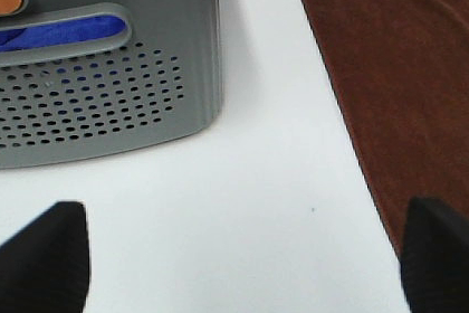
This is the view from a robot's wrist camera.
how far do I still have to push forward to be even with the grey perforated basket located at [139, 87]
Answer in cm.
26.0 centimetres
Camera view: the grey perforated basket located at [139, 87] left or right of the gripper?
left
